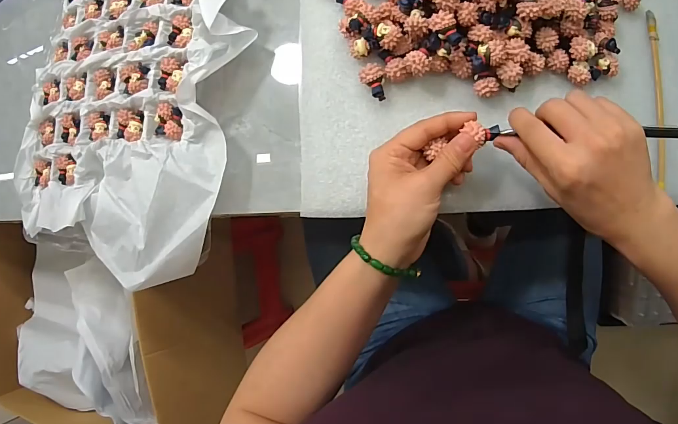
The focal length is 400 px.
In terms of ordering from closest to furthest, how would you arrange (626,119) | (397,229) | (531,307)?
(626,119) → (397,229) → (531,307)

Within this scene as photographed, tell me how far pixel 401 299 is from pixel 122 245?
12.95 inches

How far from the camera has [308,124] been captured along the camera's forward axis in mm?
335

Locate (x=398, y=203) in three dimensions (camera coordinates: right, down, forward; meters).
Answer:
(0.039, -0.005, 0.262)

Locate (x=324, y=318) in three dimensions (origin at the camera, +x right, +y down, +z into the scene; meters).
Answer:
(-0.011, 0.078, 0.288)

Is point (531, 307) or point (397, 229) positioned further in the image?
point (531, 307)

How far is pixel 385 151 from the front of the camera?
0.279 m

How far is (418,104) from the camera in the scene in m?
0.319

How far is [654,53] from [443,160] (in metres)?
0.247

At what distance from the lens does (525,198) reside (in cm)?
30.2

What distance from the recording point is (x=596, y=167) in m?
0.189

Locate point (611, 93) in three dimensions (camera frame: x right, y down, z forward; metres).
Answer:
(0.239, -0.102, 0.284)

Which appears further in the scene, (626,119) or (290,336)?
(290,336)

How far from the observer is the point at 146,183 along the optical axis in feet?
1.059

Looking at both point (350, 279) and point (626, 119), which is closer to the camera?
point (626, 119)

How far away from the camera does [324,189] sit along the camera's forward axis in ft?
1.097

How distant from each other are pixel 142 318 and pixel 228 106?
0.267 meters

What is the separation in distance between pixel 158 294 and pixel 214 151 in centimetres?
23.2

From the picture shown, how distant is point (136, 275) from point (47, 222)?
132 millimetres

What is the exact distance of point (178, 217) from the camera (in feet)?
1.086

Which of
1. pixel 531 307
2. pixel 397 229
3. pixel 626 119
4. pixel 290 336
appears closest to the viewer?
pixel 626 119

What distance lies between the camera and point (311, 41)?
1.097ft

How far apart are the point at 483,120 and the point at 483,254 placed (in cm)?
64.7
